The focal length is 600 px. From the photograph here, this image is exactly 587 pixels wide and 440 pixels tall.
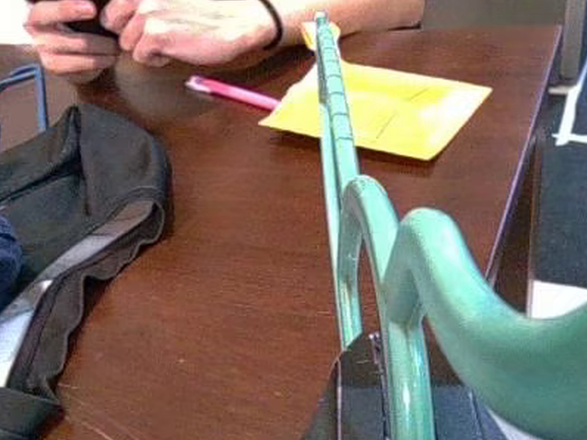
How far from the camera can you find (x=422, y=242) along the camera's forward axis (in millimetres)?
61

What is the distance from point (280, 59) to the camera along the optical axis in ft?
1.980

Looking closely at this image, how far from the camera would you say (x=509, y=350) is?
50mm

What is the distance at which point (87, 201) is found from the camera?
44.1 cm

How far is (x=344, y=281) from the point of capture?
15.9 cm

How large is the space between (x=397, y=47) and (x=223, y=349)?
0.378 metres

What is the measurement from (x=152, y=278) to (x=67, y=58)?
296 mm

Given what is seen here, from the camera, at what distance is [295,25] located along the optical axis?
585 mm

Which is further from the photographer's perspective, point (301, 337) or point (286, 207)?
point (286, 207)

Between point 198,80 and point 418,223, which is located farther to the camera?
point 198,80

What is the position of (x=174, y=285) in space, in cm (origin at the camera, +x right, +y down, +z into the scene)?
(-6.7, 3.7, 34.7)

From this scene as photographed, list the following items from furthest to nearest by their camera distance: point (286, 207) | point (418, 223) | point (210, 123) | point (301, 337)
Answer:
point (210, 123) → point (286, 207) → point (301, 337) → point (418, 223)

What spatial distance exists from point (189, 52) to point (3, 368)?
30.9cm

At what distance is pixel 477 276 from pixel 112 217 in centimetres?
35.4

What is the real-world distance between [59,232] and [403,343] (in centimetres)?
37.3

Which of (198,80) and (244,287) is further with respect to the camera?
(198,80)

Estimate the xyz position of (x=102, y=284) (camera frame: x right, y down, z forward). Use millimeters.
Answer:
(-111, 38, 362)

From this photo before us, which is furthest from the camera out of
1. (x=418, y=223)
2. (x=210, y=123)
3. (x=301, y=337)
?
(x=210, y=123)

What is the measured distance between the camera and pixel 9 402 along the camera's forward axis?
27.7 cm

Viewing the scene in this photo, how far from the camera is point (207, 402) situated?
27.3 centimetres

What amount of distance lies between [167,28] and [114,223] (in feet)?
0.656

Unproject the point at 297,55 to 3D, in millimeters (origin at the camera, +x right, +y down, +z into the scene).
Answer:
(5, -162, 607)

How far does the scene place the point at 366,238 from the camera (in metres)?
0.086
